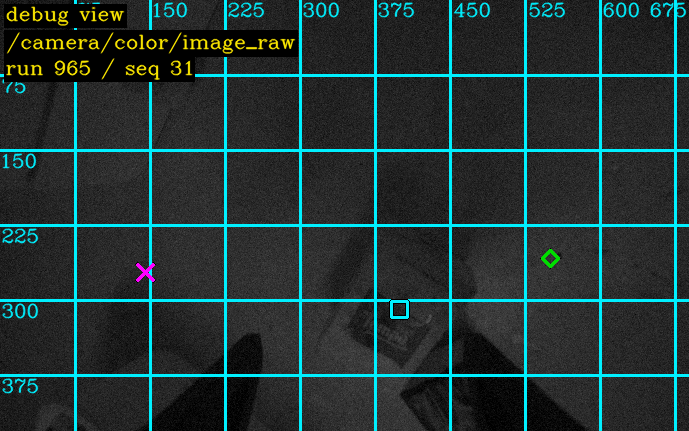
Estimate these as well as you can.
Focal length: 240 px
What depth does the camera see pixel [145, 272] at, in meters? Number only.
0.208
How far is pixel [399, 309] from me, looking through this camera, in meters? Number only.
0.115
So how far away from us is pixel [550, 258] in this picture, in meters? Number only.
0.119
